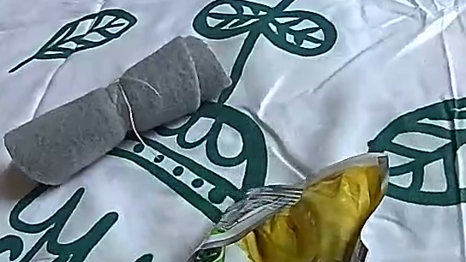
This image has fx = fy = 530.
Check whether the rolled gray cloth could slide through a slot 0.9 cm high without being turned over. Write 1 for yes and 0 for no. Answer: 0
